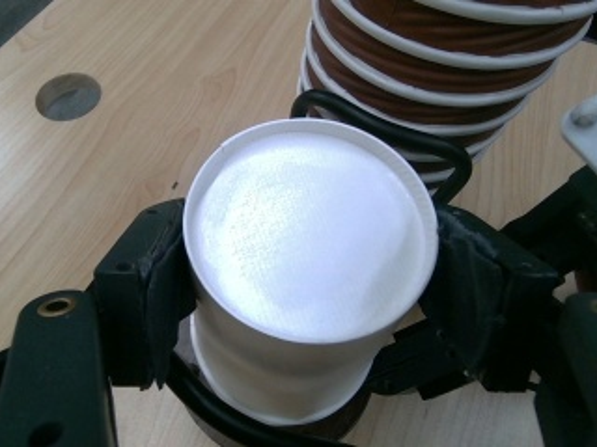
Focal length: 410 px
Prompt: Taking the top white cup at pixel [312, 224] as the closer one, how much farther is the surface at [222, 81]?
Response: 0.223m

Prompt: Taking the surface at [388, 393] as the closer one, how much farther is the surface at [144, 107]?
Response: 0.136m

Prompt: Taking the surface at [331, 200] as the closer one, how much farther is the surface at [472, 62]?
Response: 0.023m

Prompt: Taking the surface at [273, 200] as the closer one, how much farther is the surface at [527, 399]?
Response: 0.134m

Prompt: Give me the direct distance from the surface at [527, 399] to the top white cup at pixel [312, 224].
Response: 0.204m

Prompt: distance the surface at [273, 200] and the surface at [331, 200]
Response: 0.014m

Prompt: Please give distance of the surface at [222, 81] from the surface at [144, 107].
Response: 0.064m

